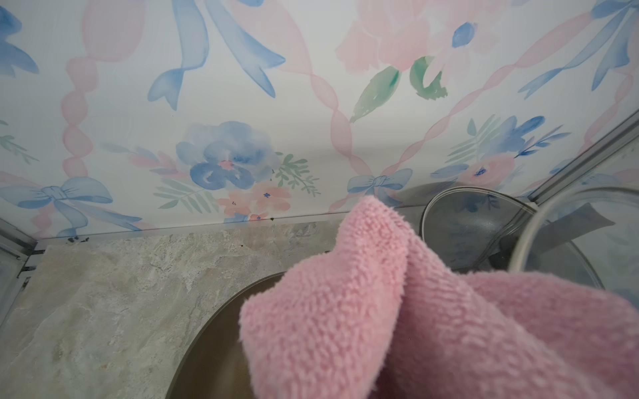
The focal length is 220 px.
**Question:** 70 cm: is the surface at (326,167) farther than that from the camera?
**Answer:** No

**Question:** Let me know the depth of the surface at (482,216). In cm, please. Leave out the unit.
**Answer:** 47.3

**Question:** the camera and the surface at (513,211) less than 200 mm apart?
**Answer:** No

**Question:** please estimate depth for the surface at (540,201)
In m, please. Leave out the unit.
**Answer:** 0.647

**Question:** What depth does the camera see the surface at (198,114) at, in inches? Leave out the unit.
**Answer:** 12.1

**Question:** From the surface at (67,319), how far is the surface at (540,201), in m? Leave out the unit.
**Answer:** 1.096

